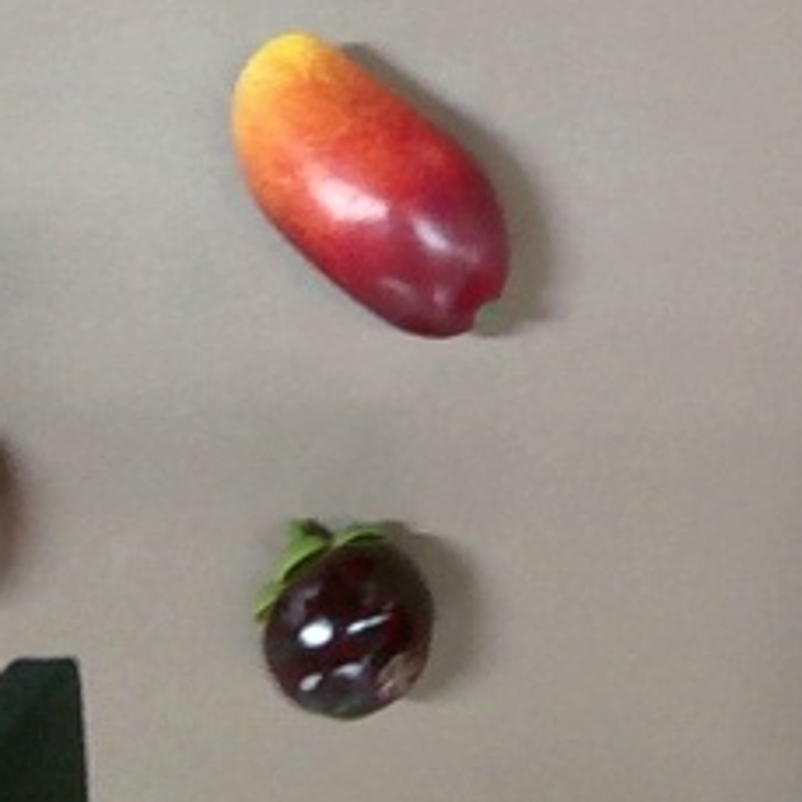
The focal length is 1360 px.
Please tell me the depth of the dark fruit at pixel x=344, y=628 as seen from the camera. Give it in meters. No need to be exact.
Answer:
I'd estimate 0.45 meters.
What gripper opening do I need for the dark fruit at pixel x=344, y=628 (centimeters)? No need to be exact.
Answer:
Probably around 6 centimeters.
